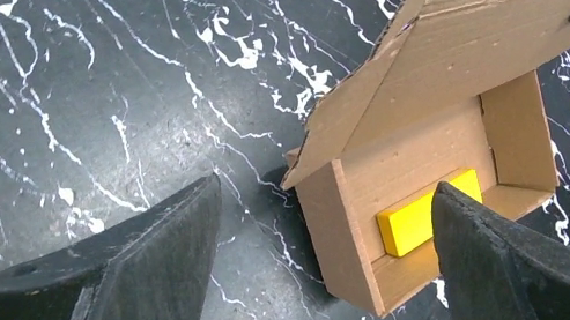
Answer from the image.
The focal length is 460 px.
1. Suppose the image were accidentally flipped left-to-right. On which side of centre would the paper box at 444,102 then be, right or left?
Left
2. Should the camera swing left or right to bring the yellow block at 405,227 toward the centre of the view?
Right
